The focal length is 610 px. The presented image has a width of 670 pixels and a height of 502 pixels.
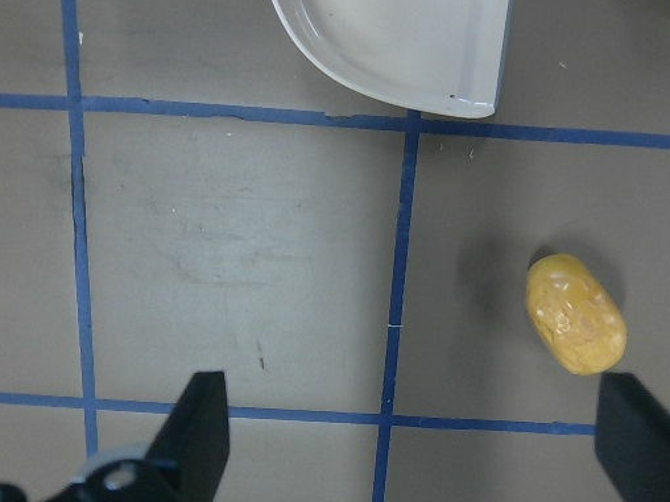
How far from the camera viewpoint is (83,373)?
481 millimetres

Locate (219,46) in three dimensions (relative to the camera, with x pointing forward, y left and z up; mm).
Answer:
(429, 80, 143)

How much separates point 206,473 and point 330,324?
34.3 centimetres

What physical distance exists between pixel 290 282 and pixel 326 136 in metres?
0.112

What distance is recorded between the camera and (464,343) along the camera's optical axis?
469 mm

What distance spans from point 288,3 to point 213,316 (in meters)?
0.231

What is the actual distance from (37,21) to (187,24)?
0.101 meters

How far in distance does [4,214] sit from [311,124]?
0.761 ft

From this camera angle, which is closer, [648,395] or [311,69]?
[648,395]

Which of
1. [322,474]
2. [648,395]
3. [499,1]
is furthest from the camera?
[322,474]

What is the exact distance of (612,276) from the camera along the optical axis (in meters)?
0.457

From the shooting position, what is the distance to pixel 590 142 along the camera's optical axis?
0.438m

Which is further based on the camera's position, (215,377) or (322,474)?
(322,474)

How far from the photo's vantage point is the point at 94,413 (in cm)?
48.7

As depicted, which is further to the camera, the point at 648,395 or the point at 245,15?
the point at 245,15

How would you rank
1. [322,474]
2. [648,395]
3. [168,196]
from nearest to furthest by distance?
[648,395] < [168,196] < [322,474]

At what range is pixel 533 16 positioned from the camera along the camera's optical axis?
1.382 ft

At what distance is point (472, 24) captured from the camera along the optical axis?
415mm

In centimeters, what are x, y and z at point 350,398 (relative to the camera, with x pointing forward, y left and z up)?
(48.0, -1.2, -11.6)

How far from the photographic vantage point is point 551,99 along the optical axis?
0.432 meters

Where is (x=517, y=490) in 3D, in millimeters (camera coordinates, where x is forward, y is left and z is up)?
(492, -149, -196)

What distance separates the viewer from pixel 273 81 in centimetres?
43.4

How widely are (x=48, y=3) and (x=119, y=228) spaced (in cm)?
16.0
